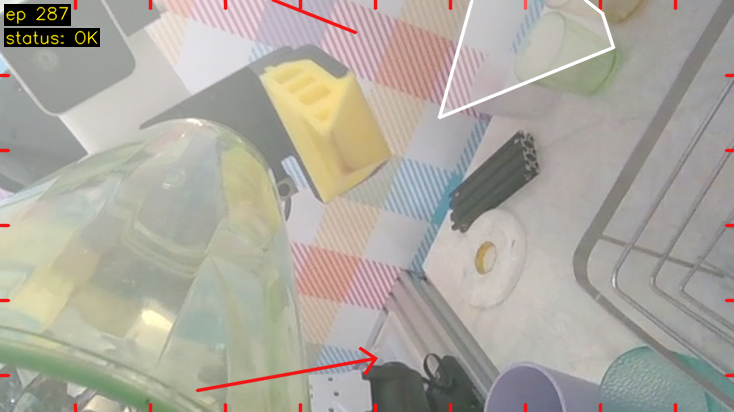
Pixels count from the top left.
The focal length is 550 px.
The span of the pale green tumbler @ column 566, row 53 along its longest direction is 9.3 centimetres.
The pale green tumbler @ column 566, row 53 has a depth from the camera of 53.2 centimetres.
